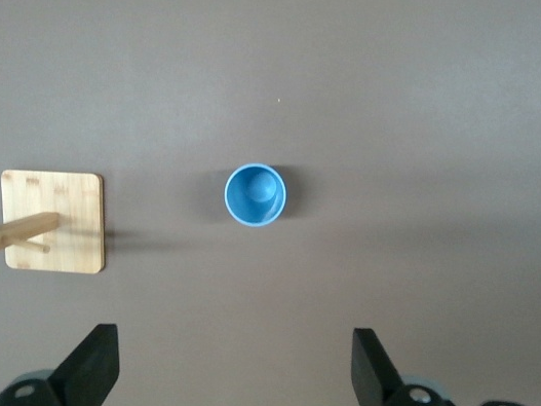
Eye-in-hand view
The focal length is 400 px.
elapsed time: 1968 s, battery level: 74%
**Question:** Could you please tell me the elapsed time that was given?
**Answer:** 1968 s

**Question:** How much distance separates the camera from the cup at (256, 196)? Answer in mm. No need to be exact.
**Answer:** 608 mm

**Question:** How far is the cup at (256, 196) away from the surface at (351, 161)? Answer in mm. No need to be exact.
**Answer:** 153 mm

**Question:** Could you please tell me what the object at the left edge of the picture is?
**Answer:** It is a light wooden stand with a square base and pegs.

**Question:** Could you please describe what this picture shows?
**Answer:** A robot's gripper with two black fingers is over a plain grey surface that holds a blue cup and a wooden stand with pegs.

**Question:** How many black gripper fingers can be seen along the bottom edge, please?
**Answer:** There are two black gripper fingers.

